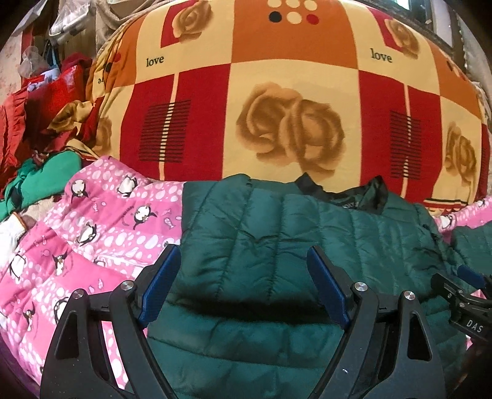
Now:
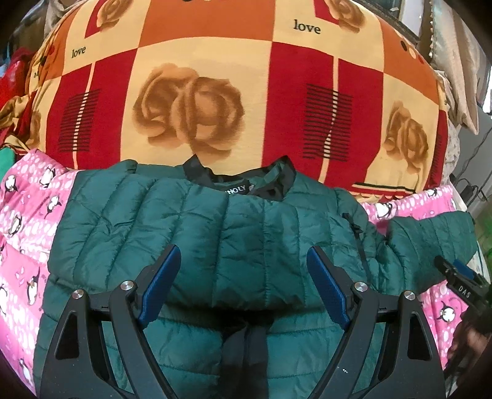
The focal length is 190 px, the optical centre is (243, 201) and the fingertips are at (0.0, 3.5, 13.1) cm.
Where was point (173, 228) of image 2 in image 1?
[320, 240]
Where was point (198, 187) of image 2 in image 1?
[324, 203]
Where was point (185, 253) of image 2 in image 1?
[338, 261]
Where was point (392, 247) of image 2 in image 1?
[458, 252]
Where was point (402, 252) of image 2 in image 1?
[465, 255]
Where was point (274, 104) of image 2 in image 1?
[367, 129]
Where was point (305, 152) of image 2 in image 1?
[392, 172]
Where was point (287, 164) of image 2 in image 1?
[382, 183]
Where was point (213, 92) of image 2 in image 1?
[317, 115]
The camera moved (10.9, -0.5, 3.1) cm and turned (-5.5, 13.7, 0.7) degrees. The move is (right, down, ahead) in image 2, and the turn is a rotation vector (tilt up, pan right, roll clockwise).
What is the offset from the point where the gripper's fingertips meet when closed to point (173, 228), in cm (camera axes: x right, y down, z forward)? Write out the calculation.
Same point in image 1: (320, 240)
Lens distortion: too large to triangulate
Estimated depth ≈ 18.7 cm
Right of the camera ≈ -7.3 cm
Down from the camera ≈ 2.8 cm
Offset = (right, down, depth) − fingertips = (-7.3, 2.8, 18.7) − (0.0, 3.5, 13.1) = (-7.3, -0.7, 5.6) cm
Would closing now pinch that exact spot? no
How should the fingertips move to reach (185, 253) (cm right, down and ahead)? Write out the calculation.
Same point in image 1: (338, 261)
Lens distortion: too large to triangulate
Estimated depth ≈ 16.8 cm
Right of the camera ≈ -5.4 cm
Down from the camera ≈ 4.9 cm
Offset = (right, down, depth) − fingertips = (-5.4, 4.9, 16.8) − (0.0, 3.5, 13.1) = (-5.4, 1.4, 3.7) cm
Would closing now pinch that exact spot? no
